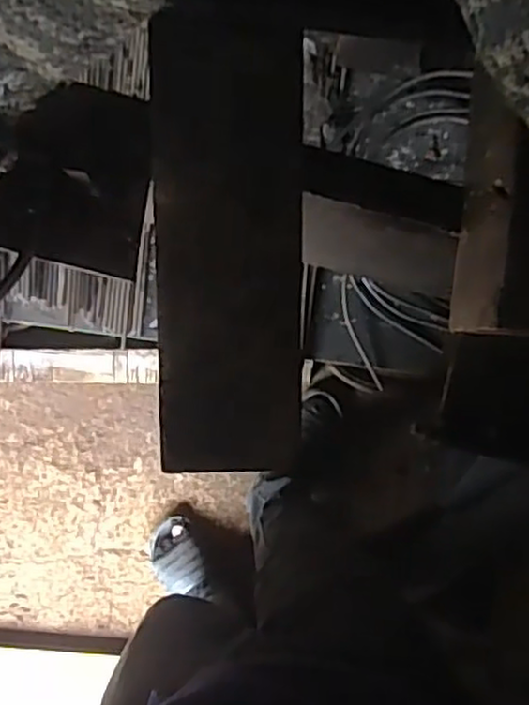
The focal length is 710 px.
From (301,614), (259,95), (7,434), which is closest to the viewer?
(259,95)

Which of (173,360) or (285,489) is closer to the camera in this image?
(173,360)

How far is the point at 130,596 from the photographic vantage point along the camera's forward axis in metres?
1.22

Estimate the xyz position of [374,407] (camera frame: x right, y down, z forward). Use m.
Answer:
(0.192, 0.107, 1.241)

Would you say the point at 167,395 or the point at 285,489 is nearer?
the point at 167,395

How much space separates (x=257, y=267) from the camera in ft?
0.79

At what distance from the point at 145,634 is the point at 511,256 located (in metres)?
0.60

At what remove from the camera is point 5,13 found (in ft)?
0.47

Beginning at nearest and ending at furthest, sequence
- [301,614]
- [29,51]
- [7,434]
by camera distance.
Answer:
[29,51]
[301,614]
[7,434]

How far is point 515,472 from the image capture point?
41.27 inches

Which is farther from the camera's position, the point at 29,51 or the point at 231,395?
the point at 231,395

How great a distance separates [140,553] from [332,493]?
0.36 meters

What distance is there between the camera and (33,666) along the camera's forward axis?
4.448 ft

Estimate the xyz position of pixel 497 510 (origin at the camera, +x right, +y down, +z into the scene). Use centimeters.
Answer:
(35.1, 24.6, 105.4)

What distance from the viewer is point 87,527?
1217 millimetres

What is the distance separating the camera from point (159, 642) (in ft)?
2.23

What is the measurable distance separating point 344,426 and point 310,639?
2.002ft

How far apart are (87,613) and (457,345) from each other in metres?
0.82

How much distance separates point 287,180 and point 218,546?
108.1 centimetres

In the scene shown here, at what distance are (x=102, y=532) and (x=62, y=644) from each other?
0.23 m

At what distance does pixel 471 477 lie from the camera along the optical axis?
107.9cm

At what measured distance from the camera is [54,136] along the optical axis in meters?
0.26

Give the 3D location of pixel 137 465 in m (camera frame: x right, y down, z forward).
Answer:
(-0.225, 0.208, 1.223)
